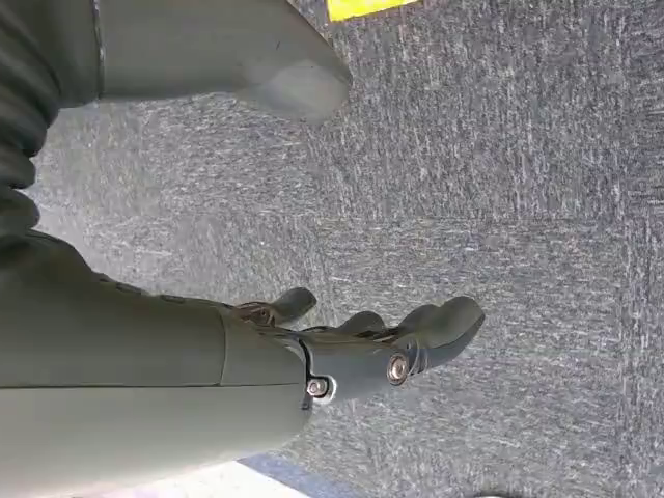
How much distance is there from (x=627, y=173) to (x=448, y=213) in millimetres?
233

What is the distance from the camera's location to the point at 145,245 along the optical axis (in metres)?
1.21

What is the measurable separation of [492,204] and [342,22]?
13.39 inches

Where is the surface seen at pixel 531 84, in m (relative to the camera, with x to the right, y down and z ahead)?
(0.241, -0.199, 0.527)

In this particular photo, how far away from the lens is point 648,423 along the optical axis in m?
0.59

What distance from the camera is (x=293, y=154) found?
793 mm

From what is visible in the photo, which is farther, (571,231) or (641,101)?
(571,231)

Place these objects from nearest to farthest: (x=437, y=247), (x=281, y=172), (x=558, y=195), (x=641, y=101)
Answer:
(x=641, y=101)
(x=558, y=195)
(x=437, y=247)
(x=281, y=172)

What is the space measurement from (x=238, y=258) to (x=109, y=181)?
0.47m

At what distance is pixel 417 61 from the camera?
603 millimetres

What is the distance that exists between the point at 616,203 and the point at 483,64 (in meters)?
0.23

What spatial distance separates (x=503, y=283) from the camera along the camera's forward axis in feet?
2.10

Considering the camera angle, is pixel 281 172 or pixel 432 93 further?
pixel 281 172

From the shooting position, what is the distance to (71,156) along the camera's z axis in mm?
1278

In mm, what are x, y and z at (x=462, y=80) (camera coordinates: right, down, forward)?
(170, -220, 575)

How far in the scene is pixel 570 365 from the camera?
2.054ft

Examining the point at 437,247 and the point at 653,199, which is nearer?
the point at 653,199

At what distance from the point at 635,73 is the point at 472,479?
2.358ft

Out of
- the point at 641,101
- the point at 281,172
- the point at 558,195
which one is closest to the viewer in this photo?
the point at 641,101

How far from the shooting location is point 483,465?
78.7 cm

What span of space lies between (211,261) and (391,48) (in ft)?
2.13

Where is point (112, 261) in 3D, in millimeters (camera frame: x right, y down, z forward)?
(-645, 38, 1358)

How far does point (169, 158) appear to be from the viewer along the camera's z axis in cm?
101.0
